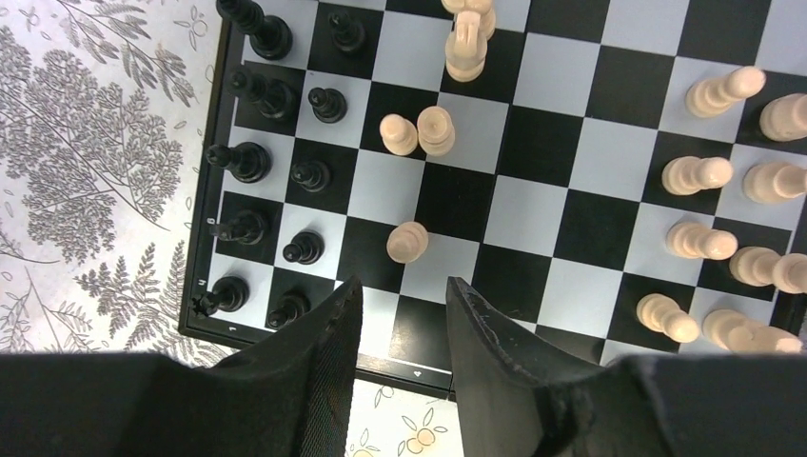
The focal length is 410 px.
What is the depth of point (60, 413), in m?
0.030
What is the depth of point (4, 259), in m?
0.237
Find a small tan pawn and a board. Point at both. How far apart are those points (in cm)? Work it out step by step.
Small tan pawn: at (662, 316), depth ≈ 16.4 cm
Board: at (544, 208), depth ≈ 18.4 cm
Offset in the image plane ≈ 6.1 cm
Depth offset = 18.4 - 16.4 = 2.0 cm
Straight-line distance = √(offset in the image plane² + depth offset²) = √(6.1² + 2.0²) = 6.4 cm
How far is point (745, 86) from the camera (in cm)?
14.7
